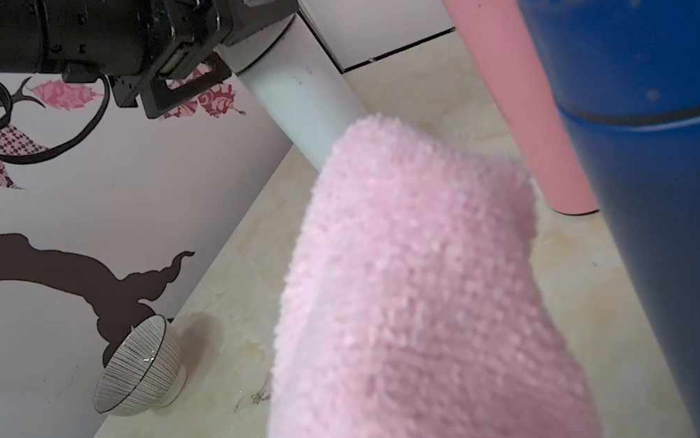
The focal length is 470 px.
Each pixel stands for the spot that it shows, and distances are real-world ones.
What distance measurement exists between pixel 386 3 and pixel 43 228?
1.865 feet

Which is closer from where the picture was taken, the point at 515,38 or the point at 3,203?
the point at 515,38

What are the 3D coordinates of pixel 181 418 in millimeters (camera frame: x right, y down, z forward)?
(-186, 206, 504)

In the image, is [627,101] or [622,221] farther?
[622,221]

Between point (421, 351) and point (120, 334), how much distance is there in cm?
74.1

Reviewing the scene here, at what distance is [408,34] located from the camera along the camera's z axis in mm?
773

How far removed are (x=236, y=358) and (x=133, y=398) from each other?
11.0 cm

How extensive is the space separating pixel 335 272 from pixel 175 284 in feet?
2.431

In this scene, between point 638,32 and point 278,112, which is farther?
point 278,112

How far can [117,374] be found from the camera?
0.558 meters

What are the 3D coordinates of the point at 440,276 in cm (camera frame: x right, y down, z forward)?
(1.2, 0.7, 6.0)

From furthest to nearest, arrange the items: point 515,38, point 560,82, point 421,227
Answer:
point 515,38
point 560,82
point 421,227

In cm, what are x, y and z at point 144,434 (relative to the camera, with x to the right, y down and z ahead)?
(-23.9, 23.5, 53.2)

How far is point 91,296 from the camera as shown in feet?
2.200

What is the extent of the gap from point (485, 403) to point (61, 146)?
72.3 centimetres

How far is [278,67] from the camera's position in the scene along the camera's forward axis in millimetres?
357

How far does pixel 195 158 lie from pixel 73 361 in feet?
1.082

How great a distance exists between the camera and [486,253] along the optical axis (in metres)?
0.062

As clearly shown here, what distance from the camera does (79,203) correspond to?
2.189 ft

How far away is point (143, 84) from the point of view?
0.323 m

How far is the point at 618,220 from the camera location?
0.406ft

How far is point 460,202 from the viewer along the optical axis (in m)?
0.065

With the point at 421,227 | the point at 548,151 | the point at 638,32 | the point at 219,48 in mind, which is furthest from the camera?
the point at 219,48
